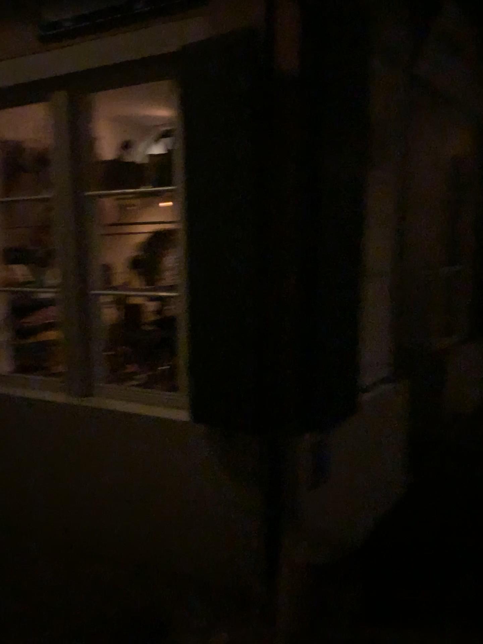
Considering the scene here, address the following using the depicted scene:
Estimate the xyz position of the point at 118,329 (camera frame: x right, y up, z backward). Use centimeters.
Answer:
(-65, -8, -288)

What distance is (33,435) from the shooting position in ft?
9.33

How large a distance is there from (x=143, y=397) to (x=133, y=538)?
0.68 meters

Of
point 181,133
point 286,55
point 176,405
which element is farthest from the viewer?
point 176,405

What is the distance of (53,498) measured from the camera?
2.82m

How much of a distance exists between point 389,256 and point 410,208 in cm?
63

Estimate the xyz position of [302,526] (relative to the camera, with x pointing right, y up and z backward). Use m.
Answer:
(0.25, -0.86, -2.19)

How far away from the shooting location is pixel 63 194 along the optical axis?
2.62m

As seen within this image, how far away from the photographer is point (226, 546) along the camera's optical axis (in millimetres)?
2365

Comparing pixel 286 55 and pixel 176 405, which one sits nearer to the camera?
pixel 286 55

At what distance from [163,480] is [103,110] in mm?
2975

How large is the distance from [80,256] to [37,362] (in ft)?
2.77

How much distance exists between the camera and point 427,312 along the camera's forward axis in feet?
12.4

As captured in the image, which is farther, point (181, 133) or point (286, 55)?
point (181, 133)

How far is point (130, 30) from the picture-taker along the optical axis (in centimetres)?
232

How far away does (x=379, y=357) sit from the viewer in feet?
9.94

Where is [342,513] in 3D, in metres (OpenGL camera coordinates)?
(0.47, -0.92, -2.48)

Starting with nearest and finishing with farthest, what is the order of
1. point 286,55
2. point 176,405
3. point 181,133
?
point 286,55
point 181,133
point 176,405

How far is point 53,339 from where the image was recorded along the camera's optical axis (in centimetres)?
310

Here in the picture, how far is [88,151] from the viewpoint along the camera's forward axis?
259 cm

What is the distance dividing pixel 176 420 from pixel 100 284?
2.69 feet

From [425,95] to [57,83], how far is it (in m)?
2.15
